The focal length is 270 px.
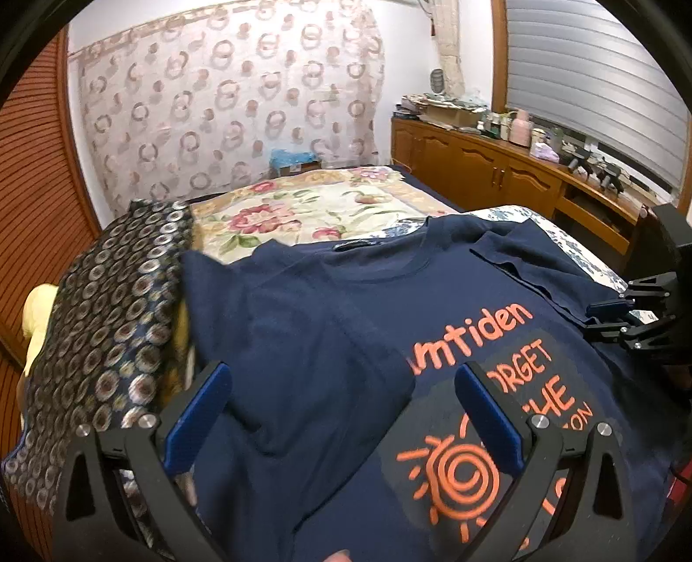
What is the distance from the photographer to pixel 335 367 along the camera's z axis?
0.178 meters

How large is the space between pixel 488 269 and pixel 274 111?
1929mm

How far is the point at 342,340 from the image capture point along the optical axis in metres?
0.200

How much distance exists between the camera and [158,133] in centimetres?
130.9

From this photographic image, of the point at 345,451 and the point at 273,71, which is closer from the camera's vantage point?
the point at 345,451

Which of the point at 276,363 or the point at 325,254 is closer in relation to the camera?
the point at 276,363

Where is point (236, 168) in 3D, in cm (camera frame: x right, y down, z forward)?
(-80.6, -83.0, 174.1)

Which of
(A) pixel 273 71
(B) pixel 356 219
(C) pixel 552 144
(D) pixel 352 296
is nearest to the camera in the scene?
(D) pixel 352 296

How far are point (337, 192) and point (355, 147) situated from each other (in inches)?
41.19

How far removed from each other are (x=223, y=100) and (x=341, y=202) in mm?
1273

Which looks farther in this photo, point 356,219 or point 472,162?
point 472,162

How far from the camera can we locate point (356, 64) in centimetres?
155.2

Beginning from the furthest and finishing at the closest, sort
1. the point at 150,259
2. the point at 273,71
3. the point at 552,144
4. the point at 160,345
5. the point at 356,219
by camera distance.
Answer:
1. the point at 273,71
2. the point at 552,144
3. the point at 356,219
4. the point at 150,259
5. the point at 160,345

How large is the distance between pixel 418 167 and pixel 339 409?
2.104m

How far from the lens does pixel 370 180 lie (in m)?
1.302

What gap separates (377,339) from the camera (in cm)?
19.5

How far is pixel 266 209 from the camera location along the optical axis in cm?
105.6

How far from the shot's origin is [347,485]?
0.396 ft

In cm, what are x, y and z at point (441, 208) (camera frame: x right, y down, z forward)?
(40.1, -30.6, 104.8)

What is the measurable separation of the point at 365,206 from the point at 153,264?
3.155 feet

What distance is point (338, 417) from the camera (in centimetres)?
14.8

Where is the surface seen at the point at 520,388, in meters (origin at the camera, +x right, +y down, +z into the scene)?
(0.134, 0.082, 0.163)

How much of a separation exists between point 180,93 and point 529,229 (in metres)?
2.038
